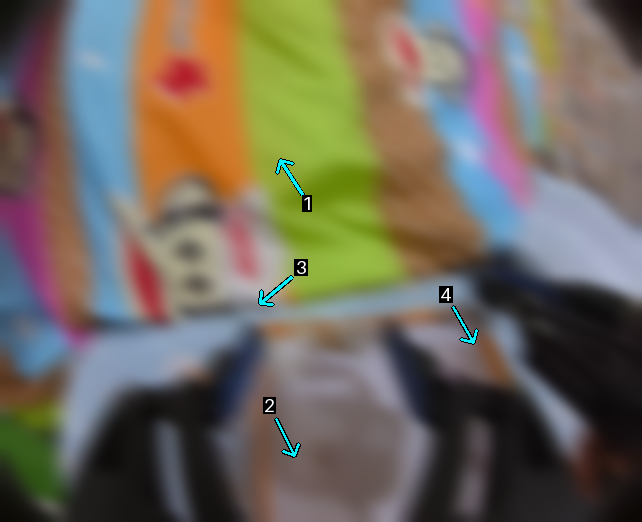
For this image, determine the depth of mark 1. roughly 10.2 in
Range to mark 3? roughly 10.4 in
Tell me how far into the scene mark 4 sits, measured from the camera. roughly 8.3 in
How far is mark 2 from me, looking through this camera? roughly 5.6 in
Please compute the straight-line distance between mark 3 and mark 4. roughly 9.2 in
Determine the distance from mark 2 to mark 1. roughly 11.2 in
